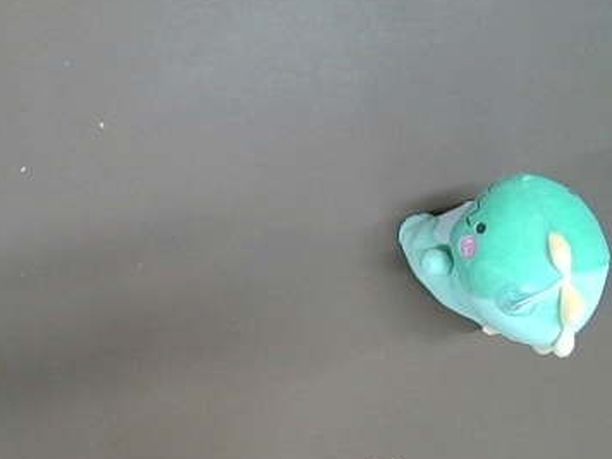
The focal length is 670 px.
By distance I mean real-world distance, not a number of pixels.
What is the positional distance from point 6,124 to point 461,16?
1.370 feet

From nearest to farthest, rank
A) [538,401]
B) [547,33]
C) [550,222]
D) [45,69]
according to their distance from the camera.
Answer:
[550,222] → [45,69] → [547,33] → [538,401]

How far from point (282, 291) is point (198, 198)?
118mm

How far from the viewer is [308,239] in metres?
0.63

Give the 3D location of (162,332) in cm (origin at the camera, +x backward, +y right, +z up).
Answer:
(-62.1, -13.7, -9.8)

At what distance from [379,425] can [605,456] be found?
0.24 meters

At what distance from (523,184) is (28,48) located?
42.1 cm

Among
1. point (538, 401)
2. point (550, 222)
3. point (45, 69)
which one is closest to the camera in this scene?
point (550, 222)

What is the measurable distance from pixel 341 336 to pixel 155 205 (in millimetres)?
216

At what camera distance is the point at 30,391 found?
61.1 centimetres

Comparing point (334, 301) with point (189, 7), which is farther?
point (334, 301)

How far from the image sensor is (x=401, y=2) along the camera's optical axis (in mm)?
603

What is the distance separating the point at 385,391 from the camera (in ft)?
2.18

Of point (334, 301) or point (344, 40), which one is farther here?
point (334, 301)

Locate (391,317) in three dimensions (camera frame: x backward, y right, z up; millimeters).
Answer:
(-651, 79, -84)

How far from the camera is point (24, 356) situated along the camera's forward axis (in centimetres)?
60.5

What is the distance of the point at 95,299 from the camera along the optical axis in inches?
23.86

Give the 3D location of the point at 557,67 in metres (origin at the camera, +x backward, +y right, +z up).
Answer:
(-0.634, 0.224, 0.146)

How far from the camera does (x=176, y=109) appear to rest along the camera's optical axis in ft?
1.93

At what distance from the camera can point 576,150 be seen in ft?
2.13

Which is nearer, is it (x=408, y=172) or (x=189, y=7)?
(x=189, y=7)

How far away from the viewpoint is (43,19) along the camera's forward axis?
559 millimetres

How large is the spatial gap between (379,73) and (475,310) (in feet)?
0.74
